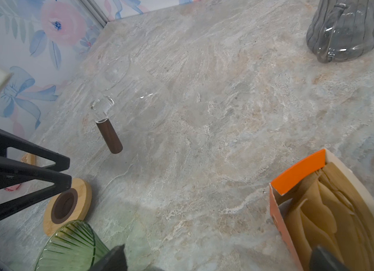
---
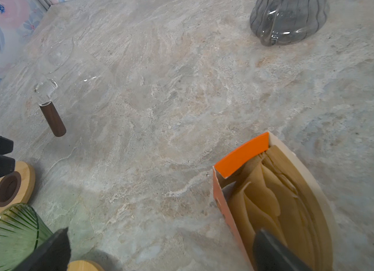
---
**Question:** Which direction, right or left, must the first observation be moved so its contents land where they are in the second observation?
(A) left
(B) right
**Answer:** (A)

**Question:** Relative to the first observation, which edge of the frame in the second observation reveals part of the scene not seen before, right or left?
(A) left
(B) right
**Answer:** (B)

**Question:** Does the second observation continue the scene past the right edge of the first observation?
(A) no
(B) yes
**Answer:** (B)

